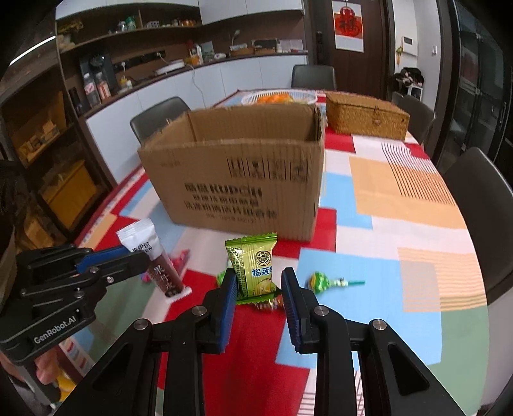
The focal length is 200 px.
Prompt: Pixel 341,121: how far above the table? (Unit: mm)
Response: Its height is 39 millimeters.

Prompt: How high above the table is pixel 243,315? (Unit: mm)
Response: Its height is 0 millimeters.

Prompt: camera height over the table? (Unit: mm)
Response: The camera is at 230 millimeters.

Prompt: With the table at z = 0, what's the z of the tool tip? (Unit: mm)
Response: The drop is 110 millimeters.

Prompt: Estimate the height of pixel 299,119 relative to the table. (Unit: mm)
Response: It's 124 millimeters up.

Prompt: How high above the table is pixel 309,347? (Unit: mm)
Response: Its height is 150 millimeters.

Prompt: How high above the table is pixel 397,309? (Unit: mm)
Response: It's 0 millimeters up.

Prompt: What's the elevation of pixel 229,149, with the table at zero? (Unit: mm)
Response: It's 144 millimeters up.

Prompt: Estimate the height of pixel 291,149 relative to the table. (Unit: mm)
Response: It's 145 millimeters up.

